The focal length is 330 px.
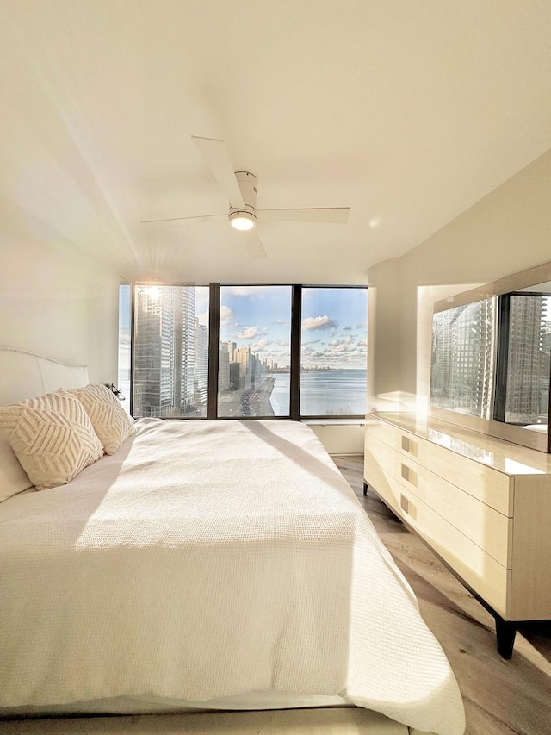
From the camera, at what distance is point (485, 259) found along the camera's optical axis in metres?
2.21

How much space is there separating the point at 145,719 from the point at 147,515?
652 millimetres

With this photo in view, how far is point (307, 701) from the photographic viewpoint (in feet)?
3.58

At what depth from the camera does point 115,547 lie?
1.00 m

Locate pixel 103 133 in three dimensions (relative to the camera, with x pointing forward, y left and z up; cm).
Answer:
(160, 83, 112)

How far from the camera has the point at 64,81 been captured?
130 cm

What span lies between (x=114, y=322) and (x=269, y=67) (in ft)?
10.6

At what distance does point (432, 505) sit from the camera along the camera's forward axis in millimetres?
1975

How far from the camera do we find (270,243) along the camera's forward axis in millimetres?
3039

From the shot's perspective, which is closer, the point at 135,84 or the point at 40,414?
the point at 135,84

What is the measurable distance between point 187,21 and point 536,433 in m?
2.32

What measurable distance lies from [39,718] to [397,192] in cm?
293

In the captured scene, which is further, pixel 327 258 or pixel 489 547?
pixel 327 258

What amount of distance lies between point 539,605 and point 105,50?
2.76 m

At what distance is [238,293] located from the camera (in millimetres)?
4562

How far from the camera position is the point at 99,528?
1065mm

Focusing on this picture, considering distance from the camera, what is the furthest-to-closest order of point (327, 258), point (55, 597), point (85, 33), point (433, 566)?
point (327, 258) > point (433, 566) > point (85, 33) > point (55, 597)

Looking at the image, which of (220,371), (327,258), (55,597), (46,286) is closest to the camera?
(55,597)

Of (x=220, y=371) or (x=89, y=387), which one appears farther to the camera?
(x=220, y=371)

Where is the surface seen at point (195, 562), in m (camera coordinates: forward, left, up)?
(1.00, 0.24, -0.58)

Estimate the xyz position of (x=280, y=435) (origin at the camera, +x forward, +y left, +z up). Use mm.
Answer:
(2355, -34, -482)

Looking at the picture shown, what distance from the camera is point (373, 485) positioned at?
2.92 meters

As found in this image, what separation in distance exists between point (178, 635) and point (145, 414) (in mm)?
3857
